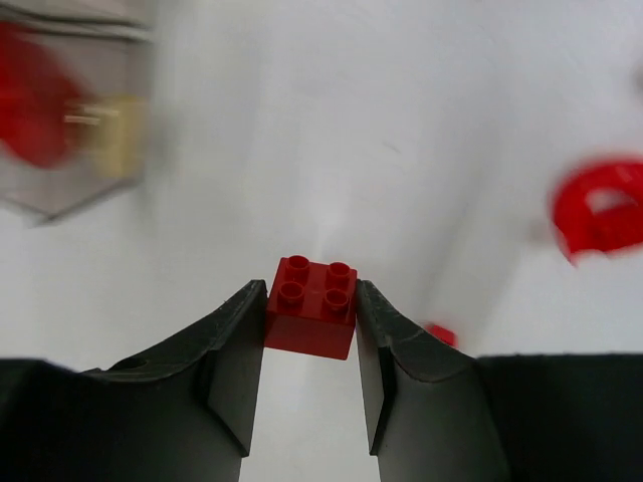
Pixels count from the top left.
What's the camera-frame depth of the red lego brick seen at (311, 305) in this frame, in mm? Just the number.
133
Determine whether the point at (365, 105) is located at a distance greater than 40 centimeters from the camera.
No.
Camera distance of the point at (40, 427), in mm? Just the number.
36
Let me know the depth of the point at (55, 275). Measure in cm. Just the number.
28.5
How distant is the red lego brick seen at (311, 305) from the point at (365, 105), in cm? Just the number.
11.0
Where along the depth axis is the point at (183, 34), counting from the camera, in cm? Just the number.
19.6
